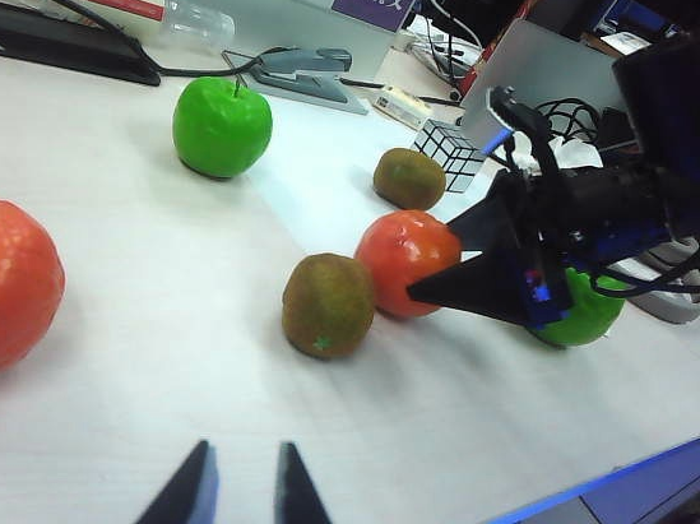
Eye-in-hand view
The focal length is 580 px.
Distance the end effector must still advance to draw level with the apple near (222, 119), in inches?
13.9

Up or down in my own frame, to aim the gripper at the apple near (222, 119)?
down

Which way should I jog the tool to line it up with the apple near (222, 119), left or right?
left

